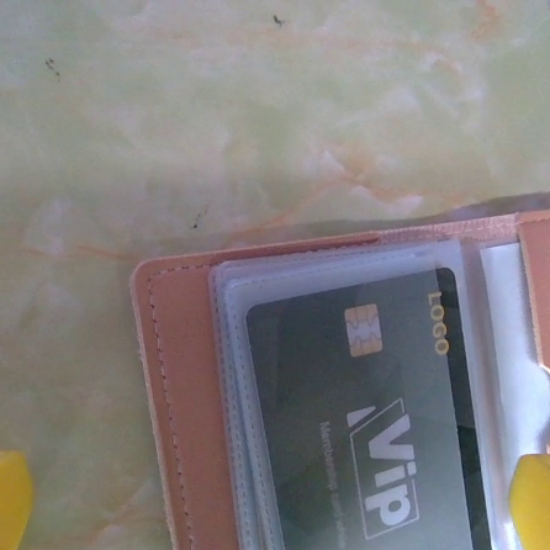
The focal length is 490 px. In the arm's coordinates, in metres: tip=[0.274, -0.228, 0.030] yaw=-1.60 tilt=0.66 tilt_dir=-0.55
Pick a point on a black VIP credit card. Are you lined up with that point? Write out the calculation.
Black VIP credit card: at (363, 419)
Where the gripper would land if lowered vertically: (258, 439)
Error right in the picture ≈ 0.024 m
Error up in the picture ≈ 0.003 m
Picture right, in the arm's axes = (cos(yaw), sin(yaw)) = (cos(-1.60), sin(-1.60)) = (-0.029, -1.000)
Picture up, in the arm's axes = (-sin(yaw), cos(yaw)) = (1.000, -0.029)
Move = error right · picture right + error up · picture up = 0.024 · (-0.029, -1.000) + 0.003 · (1.000, -0.029) = (0.002, -0.024) m
New position = tip + move = (0.274, -0.228) + (0.002, -0.024) = (0.276, -0.252) m
Length of the move = √(0.002² + (-0.024)²) = 0.024 m
Lined up (within 0.02 m)? 0.024 ≥ 0.02, so no
